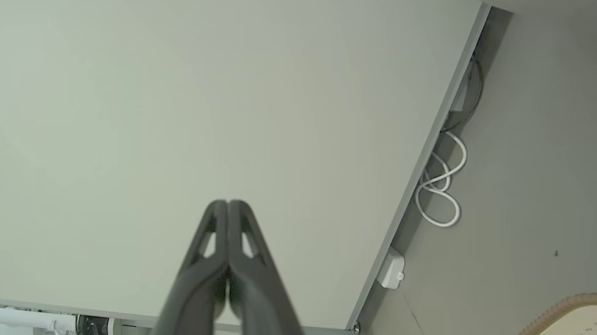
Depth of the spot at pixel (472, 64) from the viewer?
79.7 cm.
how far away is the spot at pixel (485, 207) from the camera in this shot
72.6 cm.
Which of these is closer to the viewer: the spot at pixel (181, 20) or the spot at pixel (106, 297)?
The spot at pixel (181, 20).
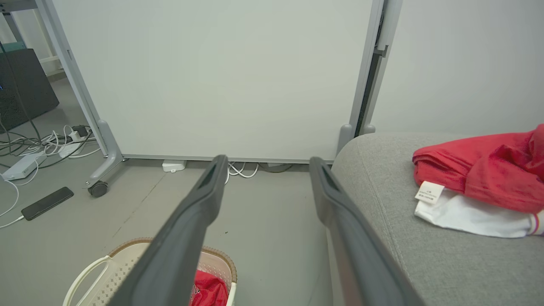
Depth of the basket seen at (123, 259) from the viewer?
44.6 cm.
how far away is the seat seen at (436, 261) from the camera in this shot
21.3 cm.
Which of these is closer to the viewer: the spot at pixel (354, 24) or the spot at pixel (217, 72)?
The spot at pixel (354, 24).
